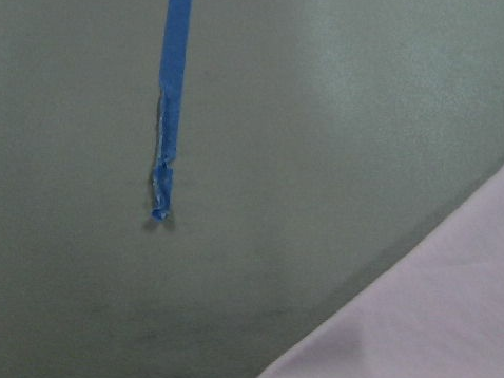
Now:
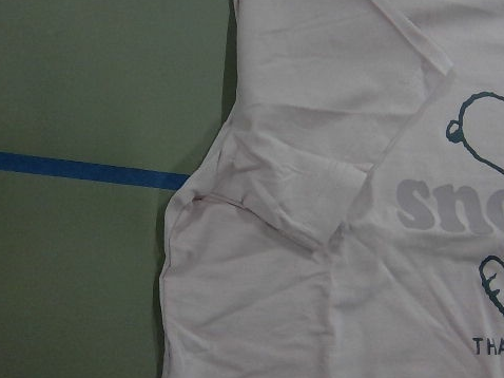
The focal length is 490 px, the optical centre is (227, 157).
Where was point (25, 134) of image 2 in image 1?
out of view
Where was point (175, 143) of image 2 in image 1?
out of view
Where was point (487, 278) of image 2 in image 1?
out of view
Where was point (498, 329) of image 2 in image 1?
out of view
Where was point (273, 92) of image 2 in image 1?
out of view
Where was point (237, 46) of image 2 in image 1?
out of view
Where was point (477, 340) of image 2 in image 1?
out of view
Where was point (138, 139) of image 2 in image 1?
out of view
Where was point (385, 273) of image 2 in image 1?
out of view
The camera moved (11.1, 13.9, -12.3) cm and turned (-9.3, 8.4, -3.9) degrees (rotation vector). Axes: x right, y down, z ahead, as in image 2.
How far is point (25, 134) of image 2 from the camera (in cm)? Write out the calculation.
In image 1: out of view, so can't triangulate
Estimated depth ≈ 27.9 cm
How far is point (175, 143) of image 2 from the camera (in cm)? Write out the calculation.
In image 1: out of view, so can't triangulate
Estimated depth ≈ 29.7 cm
